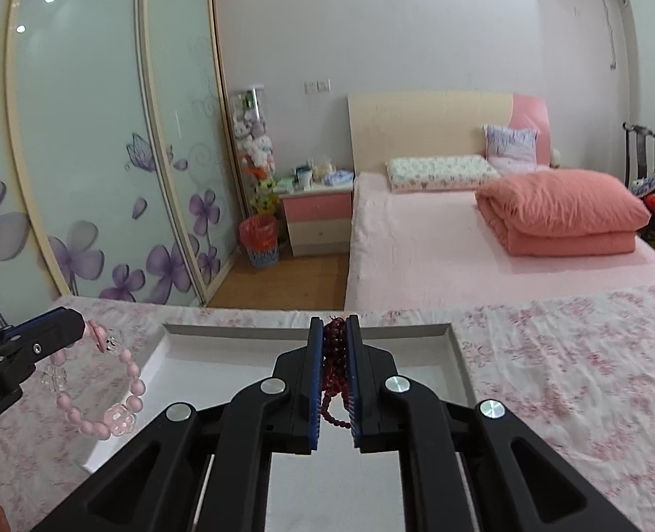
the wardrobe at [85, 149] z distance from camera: 0.9 m
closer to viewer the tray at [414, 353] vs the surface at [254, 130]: the tray at [414, 353]
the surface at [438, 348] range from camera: 0.3 m
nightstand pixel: [320, 219]
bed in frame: yes
